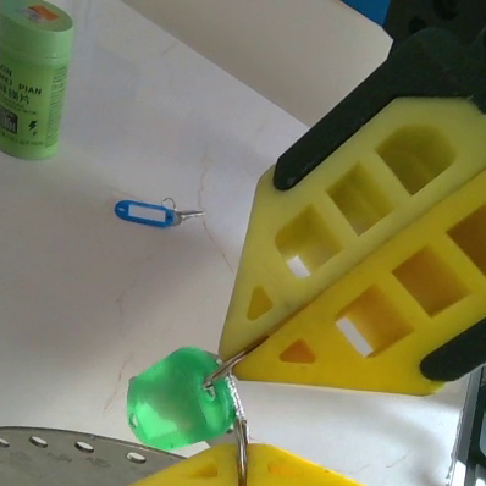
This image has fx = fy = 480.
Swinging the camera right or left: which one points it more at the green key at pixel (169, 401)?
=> left
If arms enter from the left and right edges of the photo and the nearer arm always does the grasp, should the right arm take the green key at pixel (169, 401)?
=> no
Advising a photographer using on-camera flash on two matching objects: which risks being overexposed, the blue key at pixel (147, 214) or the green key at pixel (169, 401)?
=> the green key
